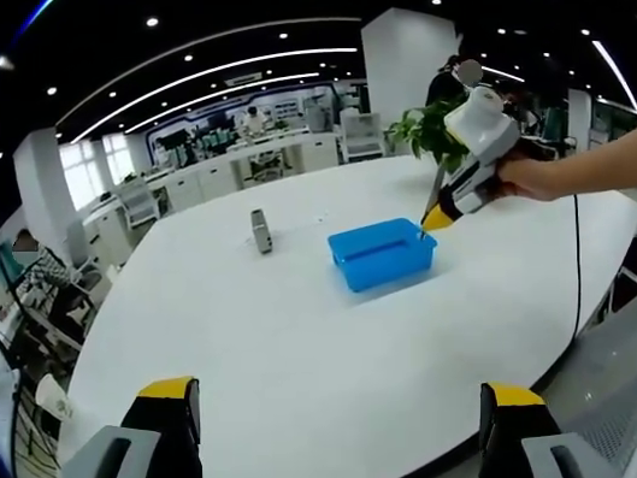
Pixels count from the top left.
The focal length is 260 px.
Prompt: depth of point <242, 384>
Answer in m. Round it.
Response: 0.28 m.

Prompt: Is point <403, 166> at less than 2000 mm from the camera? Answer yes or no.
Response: Yes.

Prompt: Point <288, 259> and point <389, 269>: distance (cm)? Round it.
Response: 22 cm.

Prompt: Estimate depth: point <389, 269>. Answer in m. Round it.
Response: 0.39 m.

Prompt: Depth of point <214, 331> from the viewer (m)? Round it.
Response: 0.37 m.

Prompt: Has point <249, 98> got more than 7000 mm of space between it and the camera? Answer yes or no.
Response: No.

